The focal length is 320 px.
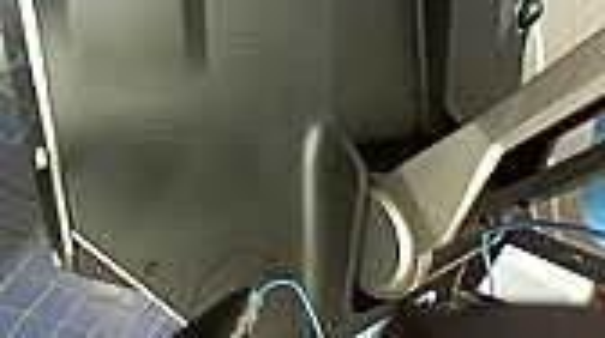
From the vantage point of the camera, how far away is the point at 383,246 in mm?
293

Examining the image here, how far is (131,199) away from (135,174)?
1.8cm

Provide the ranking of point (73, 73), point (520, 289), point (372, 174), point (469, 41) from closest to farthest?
point (73, 73), point (372, 174), point (469, 41), point (520, 289)

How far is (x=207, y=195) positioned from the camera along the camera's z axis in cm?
25.1

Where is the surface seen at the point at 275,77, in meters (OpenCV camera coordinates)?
(-0.019, -0.085, 0.271)

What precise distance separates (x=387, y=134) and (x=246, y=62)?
0.710ft

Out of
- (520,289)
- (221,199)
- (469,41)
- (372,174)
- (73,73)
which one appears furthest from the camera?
(520,289)

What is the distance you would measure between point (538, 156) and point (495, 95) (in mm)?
289

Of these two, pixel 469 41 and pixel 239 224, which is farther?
pixel 469 41

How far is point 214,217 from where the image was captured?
257 mm

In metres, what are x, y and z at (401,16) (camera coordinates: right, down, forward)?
(0.127, -0.200, 0.396)

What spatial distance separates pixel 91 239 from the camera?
0.21m

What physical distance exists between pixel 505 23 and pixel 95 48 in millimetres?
515

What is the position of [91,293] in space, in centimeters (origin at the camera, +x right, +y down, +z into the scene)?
(-33.7, 18.8, 52.3)

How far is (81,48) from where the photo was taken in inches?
7.49

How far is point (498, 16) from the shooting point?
0.45 metres

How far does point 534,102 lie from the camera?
21.4 cm

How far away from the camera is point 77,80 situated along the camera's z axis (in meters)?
0.19

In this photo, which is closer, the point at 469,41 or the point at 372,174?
the point at 372,174

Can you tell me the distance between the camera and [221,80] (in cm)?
24.5

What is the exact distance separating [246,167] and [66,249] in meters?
0.14

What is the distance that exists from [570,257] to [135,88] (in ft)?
3.70

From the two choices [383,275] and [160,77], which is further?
[383,275]
